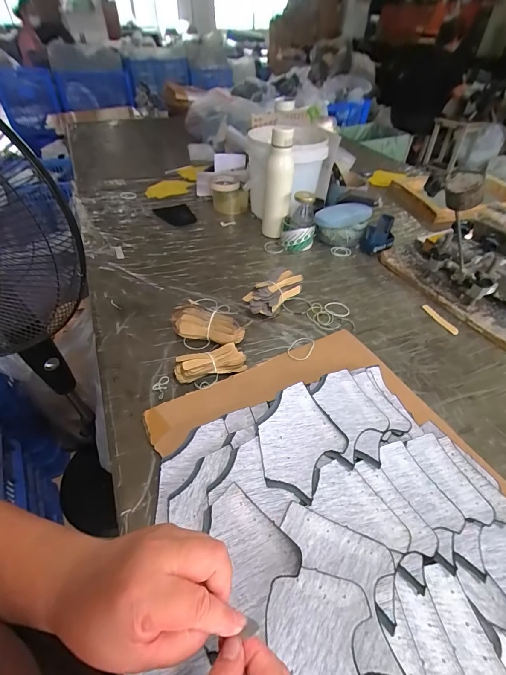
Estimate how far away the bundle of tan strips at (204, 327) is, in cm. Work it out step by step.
Opposite edges: (171, 317), (243, 337)
Real size ≈ 12.7 cm
Apparent size = √((243 − 171)² + (337 − 317)²) = 75 px
Focal length ≈ 320 px
Distance = focal length × real size ÷ apparent size = 320 × 12.7 ÷ 75 = 54.2 cm
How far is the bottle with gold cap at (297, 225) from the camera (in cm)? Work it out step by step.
Opposite edges: (306, 191), (293, 253)
Real size ≈ 15.4 cm
Apparent size = √((306 − 293)² + (253 − 191)²) = 63 px
Distance = focal length × real size ÷ apparent size = 320 × 15.4 ÷ 63 = 78.2 cm
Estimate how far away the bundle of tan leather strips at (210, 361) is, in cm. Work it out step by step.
Opposite edges: (173, 371), (245, 356)
Real size ≈ 11.5 cm
Apparent size = √((245 − 173)² + (371 − 356)²) = 74 px
Distance = focal length × real size ÷ apparent size = 320 × 11.5 ÷ 74 = 49.7 cm
